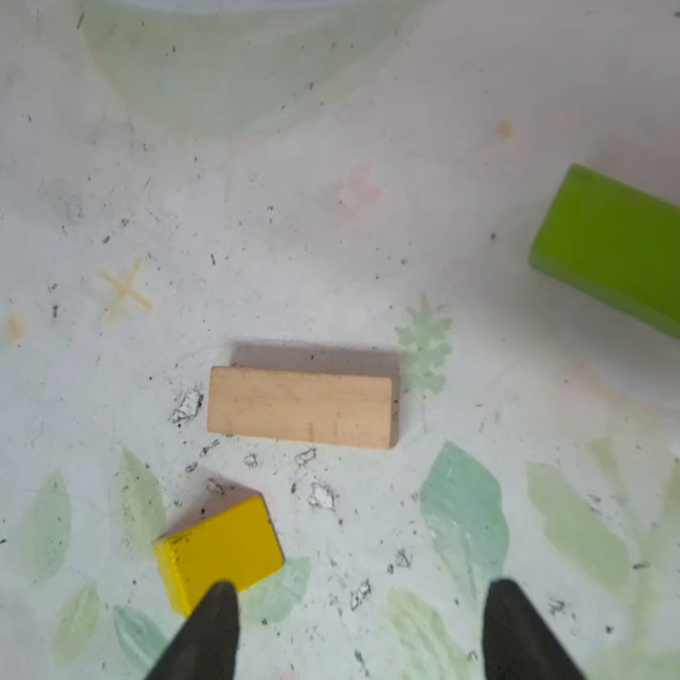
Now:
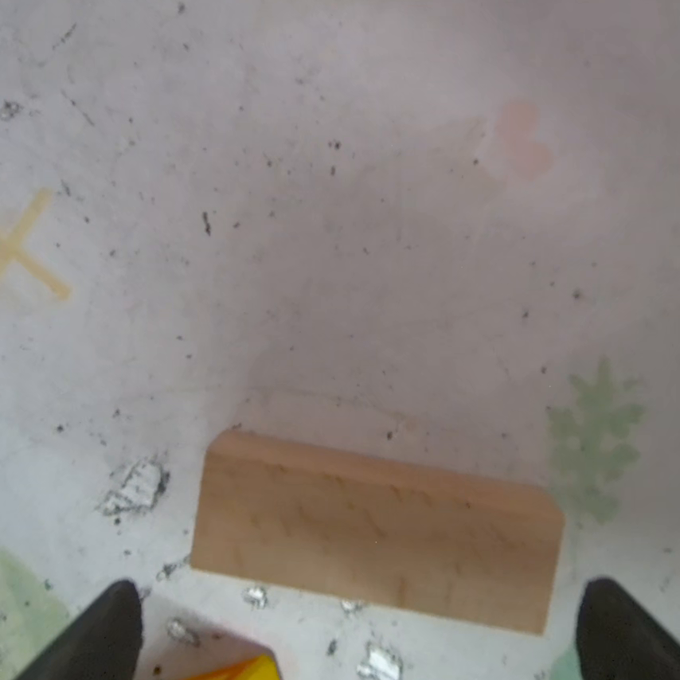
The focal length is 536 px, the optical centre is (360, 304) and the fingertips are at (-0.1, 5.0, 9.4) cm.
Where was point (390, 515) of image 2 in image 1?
[301, 388]
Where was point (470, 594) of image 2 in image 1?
[347, 428]
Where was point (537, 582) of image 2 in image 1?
[381, 417]
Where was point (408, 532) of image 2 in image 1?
[310, 396]
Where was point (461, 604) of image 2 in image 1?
[343, 436]
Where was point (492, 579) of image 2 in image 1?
[357, 418]
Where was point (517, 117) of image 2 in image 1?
[359, 174]
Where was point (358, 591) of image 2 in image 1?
[290, 434]
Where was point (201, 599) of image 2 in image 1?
[222, 465]
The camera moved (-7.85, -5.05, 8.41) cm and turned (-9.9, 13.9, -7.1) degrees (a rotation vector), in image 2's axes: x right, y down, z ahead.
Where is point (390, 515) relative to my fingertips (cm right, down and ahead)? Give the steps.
In image 1: (301, 388)
Lens distortion: small
With the camera's turn undone = (301, 388) rotated by (9.9, -13.9, 7.1) degrees = (160, 280)
Disparity in y = 280 - 515 = -235 px
Pixels from centre = 280 - 304 = -24 px
Depth = (focal length * move down - pixels from centre * move ahead) / disparity = (536 * (-5.05) - (-24) * 8.41) / (-235) = (-2706.8 - (-201.84)) / (-235) = -2504.96 / (-235) = 10.7 cm
Right of the camera ≈ 0.6 cm
Down from the camera ≈ 3.9 cm
Offset = (right, down, depth) - fingertips = (0.6, 3.9, 10.7) - (-0.1, 5.0, 9.4) = (0.7, -1.1, 1.3) cm
Between the fingers? no
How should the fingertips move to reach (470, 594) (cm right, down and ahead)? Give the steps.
In image 1: (347, 428)
Lens distortion: small
With the camera's turn undone = (347, 428) rotated by (9.9, -13.9, 7.1) degrees = (206, 325)
Disparity in y = 325 - 594 = -269 px
Pixels from centre = 325 - 304 = 21 px
Depth = (focal length * move down - pixels from centre * move ahead) / disparity = (536 * (-5.05) - 21 * 8.41) / (-269) = (-2706.8 - 176.61) / (-269) = -2883.41 / (-269) = 10.7 cm
Right of the camera ≈ 2.2 cm
Down from the camera ≈ 5.4 cm
Offset = (right, down, depth) - fingertips = (2.2, 5.4, 10.7) - (-0.1, 5.0, 9.4) = (2.3, 0.4, 1.3) cm
Between the fingers? maybe
